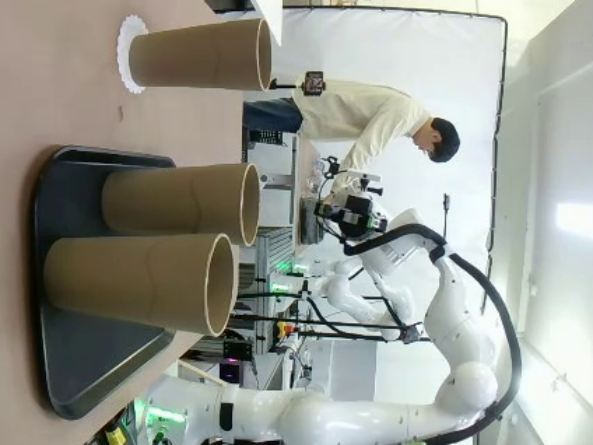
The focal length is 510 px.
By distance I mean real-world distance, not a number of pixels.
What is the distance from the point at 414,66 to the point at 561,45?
3.767ft

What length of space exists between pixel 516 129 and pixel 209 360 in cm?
302.9

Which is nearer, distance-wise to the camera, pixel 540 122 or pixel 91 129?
pixel 91 129

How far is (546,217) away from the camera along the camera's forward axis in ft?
11.474

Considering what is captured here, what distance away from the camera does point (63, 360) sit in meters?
0.432

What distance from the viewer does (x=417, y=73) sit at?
11.153 ft

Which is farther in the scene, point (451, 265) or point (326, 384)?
point (326, 384)

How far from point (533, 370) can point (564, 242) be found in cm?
97.1

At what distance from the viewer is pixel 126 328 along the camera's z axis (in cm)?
57.6

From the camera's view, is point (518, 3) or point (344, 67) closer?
point (344, 67)

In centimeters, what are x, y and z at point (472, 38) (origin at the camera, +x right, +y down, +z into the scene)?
(127.1, -135.0, 338.4)

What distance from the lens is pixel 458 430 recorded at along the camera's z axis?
970 mm

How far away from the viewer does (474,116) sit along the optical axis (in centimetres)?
344.7

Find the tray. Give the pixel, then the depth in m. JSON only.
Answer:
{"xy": [91, 351], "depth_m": 0.491}

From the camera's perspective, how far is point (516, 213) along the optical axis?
12.608ft

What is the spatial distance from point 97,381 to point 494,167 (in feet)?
11.389

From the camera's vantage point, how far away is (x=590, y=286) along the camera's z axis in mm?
2656

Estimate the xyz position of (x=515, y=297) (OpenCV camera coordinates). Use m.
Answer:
(1.766, 0.567, 3.797)
